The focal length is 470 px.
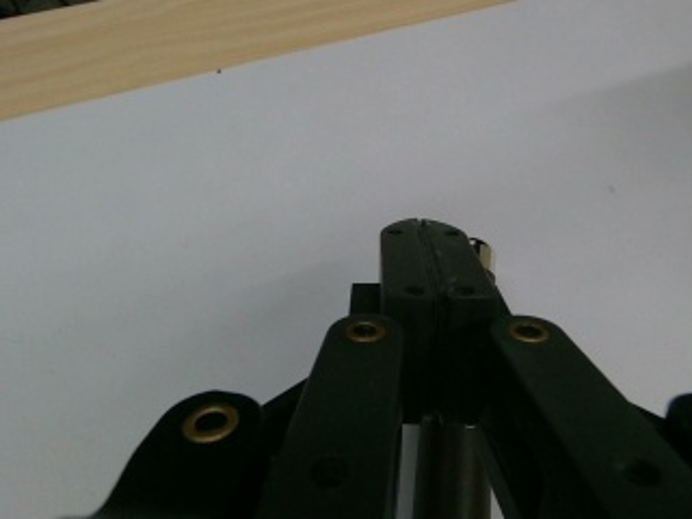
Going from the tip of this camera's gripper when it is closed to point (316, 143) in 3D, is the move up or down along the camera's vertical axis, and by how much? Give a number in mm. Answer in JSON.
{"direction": "up", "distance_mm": 46}

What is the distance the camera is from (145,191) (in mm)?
172

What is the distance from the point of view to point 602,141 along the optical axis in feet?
0.574

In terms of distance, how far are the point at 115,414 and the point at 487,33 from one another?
20.6 cm

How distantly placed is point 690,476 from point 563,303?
103mm

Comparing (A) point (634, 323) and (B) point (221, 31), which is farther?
(B) point (221, 31)

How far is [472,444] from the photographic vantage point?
88mm

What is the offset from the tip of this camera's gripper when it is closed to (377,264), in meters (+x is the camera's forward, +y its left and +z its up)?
(0.044, 0.009, 0.000)

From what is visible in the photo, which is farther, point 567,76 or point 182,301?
point 567,76

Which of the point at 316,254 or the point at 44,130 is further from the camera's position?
the point at 44,130

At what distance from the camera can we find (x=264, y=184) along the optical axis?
0.172m

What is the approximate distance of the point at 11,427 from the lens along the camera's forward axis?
13.6 cm

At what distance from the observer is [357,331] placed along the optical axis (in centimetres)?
7.6

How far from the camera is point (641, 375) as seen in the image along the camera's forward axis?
133mm

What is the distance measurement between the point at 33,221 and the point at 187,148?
0.056 m

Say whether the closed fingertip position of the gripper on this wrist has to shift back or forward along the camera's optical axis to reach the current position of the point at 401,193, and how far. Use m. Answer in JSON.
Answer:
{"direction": "forward", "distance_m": 0.057}

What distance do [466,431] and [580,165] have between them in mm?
126

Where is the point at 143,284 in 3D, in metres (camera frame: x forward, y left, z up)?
(0.155, 0.064, -0.008)

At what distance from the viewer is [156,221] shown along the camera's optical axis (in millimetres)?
166

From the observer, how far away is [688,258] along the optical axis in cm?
14.9

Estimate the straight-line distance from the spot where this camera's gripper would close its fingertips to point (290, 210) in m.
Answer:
0.070

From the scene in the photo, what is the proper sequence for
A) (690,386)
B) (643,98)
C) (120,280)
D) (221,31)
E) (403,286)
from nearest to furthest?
(403,286) → (690,386) → (120,280) → (643,98) → (221,31)

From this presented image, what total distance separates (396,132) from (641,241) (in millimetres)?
97

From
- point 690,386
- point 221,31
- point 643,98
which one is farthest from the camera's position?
point 221,31

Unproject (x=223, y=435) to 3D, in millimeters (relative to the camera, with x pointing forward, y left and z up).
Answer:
(61, 15, -22)

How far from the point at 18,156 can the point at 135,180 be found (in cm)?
4.6

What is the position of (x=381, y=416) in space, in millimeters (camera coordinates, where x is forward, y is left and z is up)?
(58, -5, -19)
